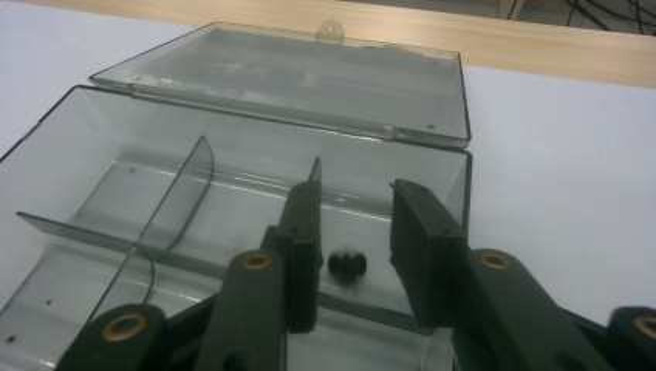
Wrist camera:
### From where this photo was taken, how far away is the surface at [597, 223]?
Approx. 0.160 m.

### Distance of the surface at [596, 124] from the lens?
Approx. 0.194 m.

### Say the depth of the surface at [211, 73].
Approx. 0.187 m.

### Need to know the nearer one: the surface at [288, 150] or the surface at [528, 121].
The surface at [288, 150].

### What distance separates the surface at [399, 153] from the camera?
Approx. 0.141 m.

